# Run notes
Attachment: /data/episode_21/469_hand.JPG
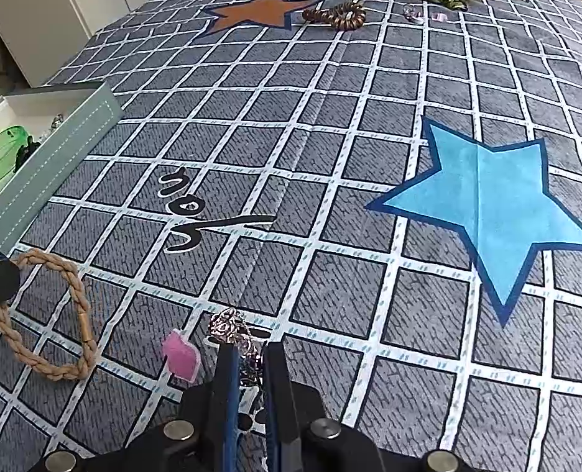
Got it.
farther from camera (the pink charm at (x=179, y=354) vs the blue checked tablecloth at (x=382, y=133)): The blue checked tablecloth.
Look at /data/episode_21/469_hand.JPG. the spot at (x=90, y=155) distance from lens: 25.9 centimetres.
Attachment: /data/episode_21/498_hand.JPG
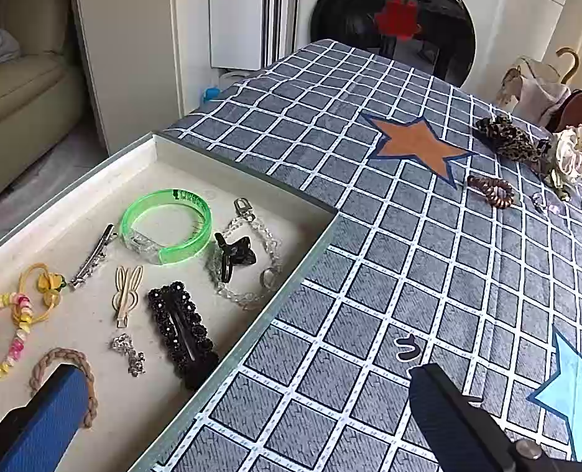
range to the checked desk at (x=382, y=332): 27.2 centimetres.
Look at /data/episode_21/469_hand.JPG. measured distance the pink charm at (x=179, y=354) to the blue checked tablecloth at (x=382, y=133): 16.9 centimetres.
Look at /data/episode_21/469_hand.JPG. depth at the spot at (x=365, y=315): 15.6 centimetres.
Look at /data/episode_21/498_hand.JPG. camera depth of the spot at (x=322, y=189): 37.4 centimetres.
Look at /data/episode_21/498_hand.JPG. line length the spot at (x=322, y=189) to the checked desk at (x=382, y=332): 16.0 centimetres.
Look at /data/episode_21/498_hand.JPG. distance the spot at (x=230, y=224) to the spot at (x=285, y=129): 17.7 centimetres.
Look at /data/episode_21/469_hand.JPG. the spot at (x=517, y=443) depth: 11.3 centimetres.
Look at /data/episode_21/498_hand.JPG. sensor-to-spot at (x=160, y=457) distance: 19.3 centimetres.
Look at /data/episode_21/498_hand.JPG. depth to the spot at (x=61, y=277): 26.2 centimetres.
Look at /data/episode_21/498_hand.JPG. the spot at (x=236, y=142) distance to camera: 42.1 centimetres.
